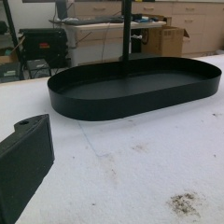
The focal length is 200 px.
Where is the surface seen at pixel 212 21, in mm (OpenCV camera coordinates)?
(1482, -1331, 2860)

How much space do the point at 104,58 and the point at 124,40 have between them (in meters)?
1.705

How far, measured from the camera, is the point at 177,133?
0.758 feet

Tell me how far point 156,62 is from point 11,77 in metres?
1.227

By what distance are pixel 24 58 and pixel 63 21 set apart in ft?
4.488

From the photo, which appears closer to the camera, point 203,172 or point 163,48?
point 203,172

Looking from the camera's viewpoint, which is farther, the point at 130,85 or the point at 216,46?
the point at 216,46

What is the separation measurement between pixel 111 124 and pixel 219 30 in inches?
134.35

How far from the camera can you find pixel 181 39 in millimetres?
2347

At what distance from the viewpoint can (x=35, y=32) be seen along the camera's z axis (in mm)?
2530

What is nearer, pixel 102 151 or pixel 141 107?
pixel 102 151

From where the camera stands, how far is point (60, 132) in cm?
24.5

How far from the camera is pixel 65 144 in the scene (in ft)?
0.734

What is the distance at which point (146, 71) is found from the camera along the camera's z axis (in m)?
0.422

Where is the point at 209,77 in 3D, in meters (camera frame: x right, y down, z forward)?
(0.189, -0.068, 0.378)

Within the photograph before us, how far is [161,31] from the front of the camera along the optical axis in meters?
2.230

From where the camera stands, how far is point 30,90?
368 millimetres
